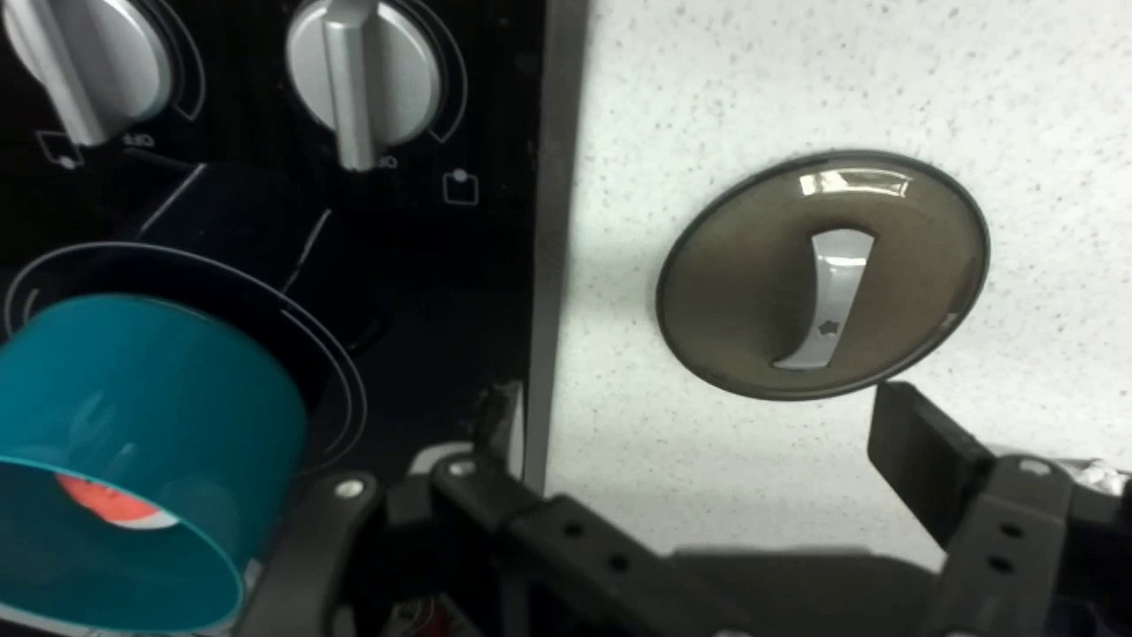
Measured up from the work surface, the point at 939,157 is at 0 mm.
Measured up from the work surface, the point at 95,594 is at 80 mm.
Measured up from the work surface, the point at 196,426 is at 56 mm.
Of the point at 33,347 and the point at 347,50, the point at 347,50 is lower.
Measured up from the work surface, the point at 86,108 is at 23 mm.
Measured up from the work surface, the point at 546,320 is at 0 mm.
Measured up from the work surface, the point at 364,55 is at 20 mm.
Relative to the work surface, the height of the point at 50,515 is 59 mm.
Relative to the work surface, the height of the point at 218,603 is 84 mm.
